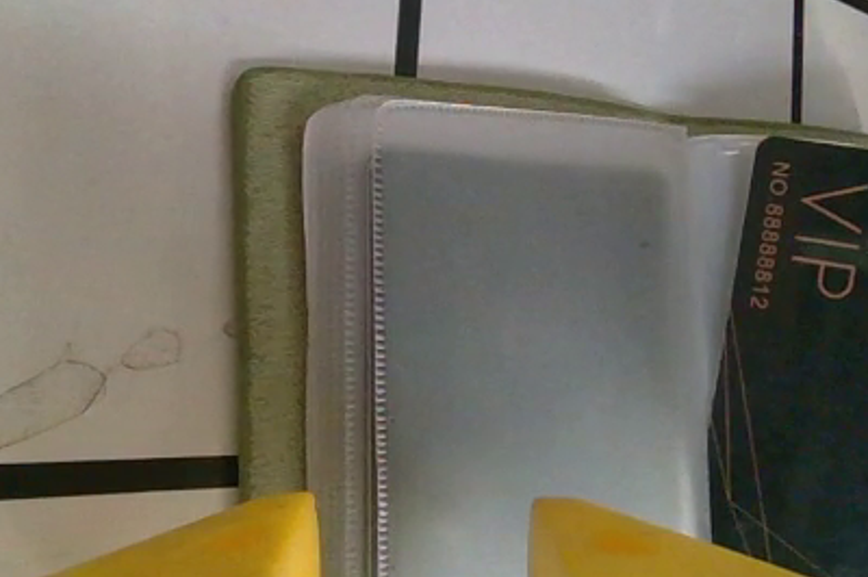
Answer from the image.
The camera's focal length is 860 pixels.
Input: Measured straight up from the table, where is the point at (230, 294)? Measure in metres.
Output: 0.000 m
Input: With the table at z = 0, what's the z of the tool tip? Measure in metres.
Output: 0.025 m
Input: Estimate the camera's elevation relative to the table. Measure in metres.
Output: 0.103 m
